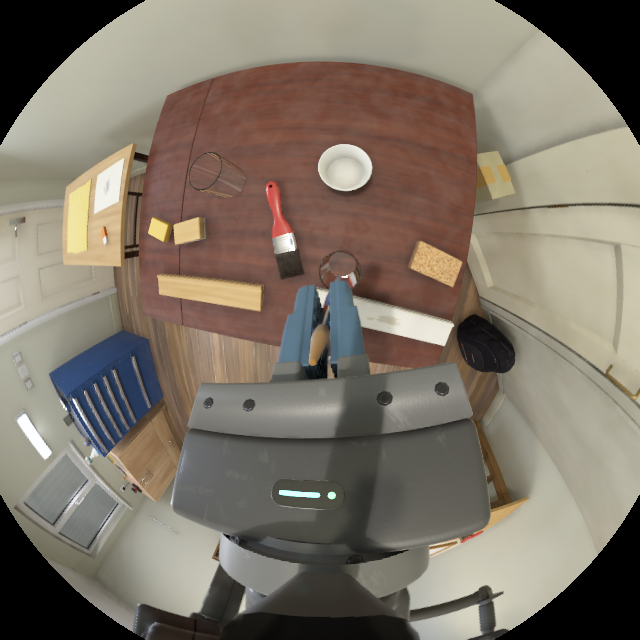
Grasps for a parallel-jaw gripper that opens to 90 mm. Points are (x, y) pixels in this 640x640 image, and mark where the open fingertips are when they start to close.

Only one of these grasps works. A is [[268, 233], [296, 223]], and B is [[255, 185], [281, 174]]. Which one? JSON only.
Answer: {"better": "A", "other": "slips"}

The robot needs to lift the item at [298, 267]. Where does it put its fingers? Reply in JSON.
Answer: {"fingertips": [[269, 231], [296, 223]]}

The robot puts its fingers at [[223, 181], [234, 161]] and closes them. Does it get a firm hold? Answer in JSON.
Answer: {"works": false, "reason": "finger_hits_object"}

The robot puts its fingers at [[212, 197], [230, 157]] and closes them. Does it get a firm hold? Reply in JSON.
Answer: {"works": true}

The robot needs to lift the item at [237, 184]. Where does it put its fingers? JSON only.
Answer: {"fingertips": [[211, 197], [232, 158]]}

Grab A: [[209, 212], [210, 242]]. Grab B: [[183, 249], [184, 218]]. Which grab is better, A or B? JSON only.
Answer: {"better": "B", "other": "misses"}

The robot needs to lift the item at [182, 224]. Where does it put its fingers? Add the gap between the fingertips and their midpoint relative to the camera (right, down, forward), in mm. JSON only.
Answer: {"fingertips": [[191, 217], [192, 245]], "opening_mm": 75, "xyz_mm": [-326, -225, 462]}

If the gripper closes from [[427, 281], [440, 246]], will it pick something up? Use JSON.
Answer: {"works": true}

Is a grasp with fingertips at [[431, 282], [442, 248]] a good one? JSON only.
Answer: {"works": true}

